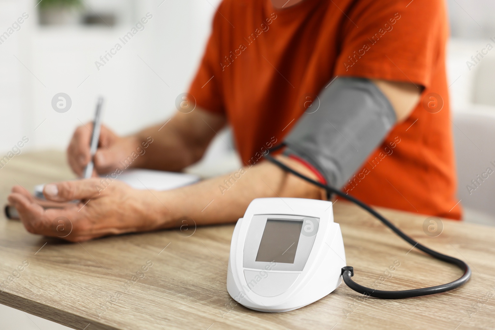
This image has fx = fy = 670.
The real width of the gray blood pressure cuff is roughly 14.8cm.
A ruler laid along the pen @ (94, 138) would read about 13.1cm.
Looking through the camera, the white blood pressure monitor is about 73.9cm away.
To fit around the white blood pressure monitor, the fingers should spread 12.8cm.
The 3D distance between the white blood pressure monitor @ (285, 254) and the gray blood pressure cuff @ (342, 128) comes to 29.2cm.
